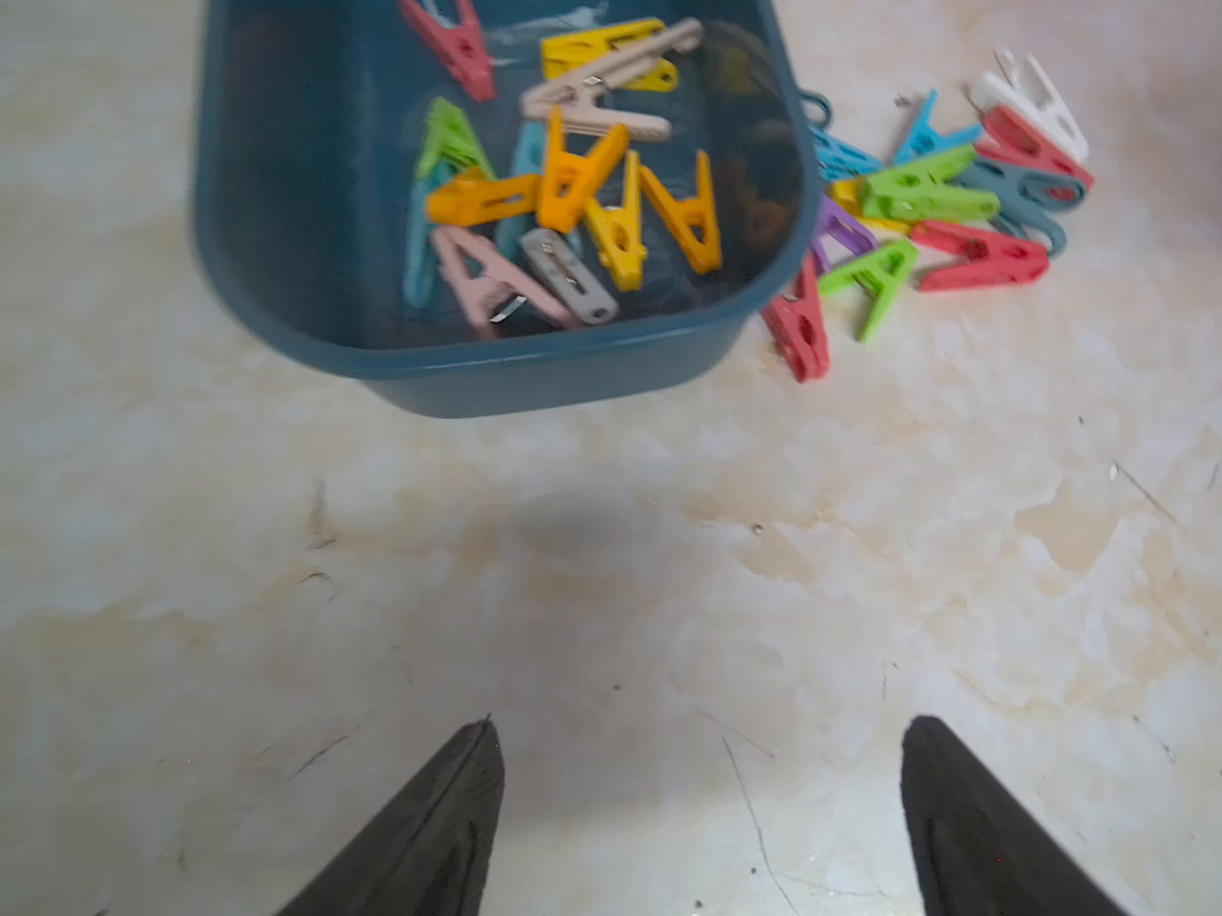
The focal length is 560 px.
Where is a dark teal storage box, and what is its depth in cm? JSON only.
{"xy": [326, 79], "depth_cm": 20.8}
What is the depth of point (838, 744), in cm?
17.7
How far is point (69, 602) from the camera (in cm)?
16.5
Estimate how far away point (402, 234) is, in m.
0.209
